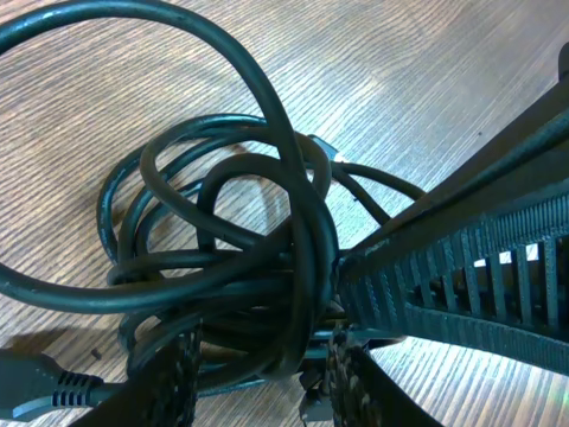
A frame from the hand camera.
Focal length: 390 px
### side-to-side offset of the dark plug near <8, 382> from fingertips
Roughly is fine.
Just about 8 centimeters left.

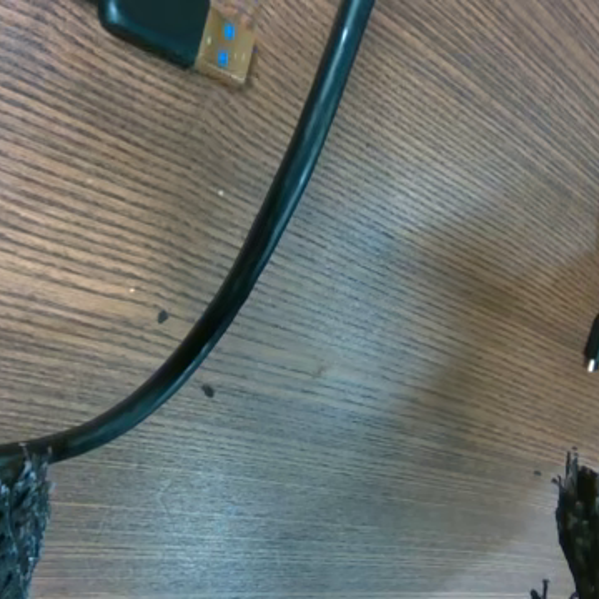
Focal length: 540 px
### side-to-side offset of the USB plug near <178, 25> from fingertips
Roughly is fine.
Just about 3 centimeters left.

